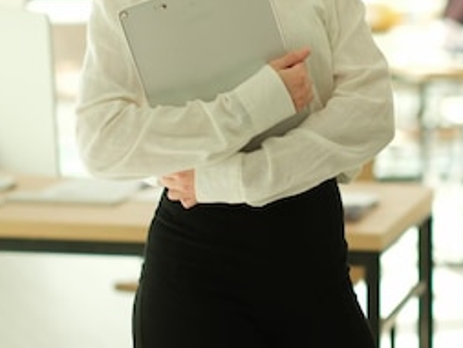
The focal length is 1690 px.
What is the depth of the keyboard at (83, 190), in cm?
390.4
